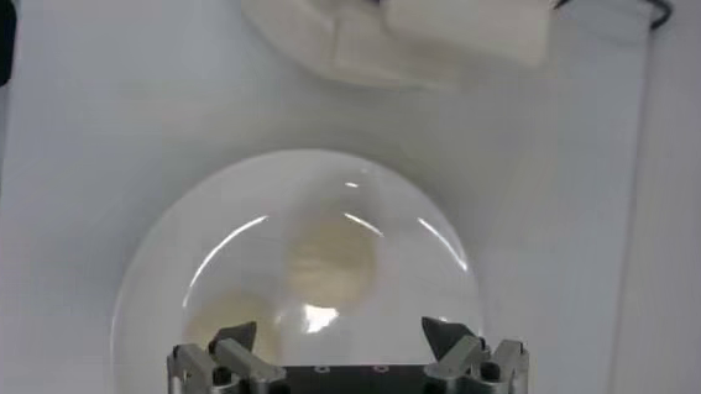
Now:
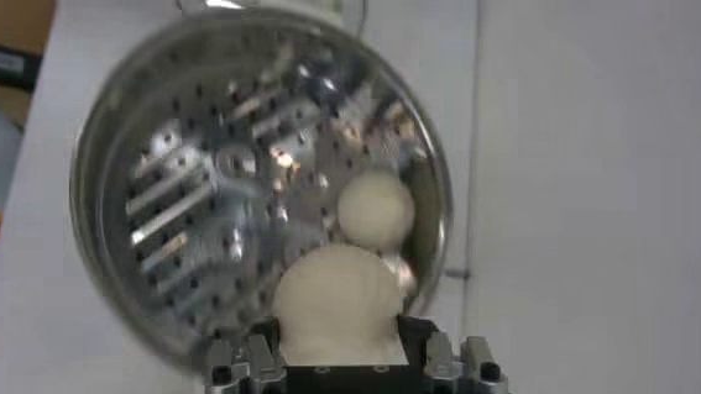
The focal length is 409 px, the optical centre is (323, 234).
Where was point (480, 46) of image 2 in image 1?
out of view
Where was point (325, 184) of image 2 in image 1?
out of view
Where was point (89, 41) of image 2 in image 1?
out of view
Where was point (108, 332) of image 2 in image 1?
[188, 56]
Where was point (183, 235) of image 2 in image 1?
out of view
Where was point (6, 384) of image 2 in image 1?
[67, 111]
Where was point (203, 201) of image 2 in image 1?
out of view
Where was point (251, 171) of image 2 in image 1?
out of view
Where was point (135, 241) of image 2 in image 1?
out of view
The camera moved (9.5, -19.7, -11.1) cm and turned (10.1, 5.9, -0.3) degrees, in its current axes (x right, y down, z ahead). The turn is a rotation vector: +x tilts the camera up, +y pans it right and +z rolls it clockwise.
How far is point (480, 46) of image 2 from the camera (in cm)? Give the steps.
Same point in image 1: out of view, so can't triangulate
Estimated depth: about 67.5 cm
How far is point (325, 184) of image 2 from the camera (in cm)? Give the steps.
Same point in image 1: out of view, so can't triangulate
Estimated depth: about 39.1 cm
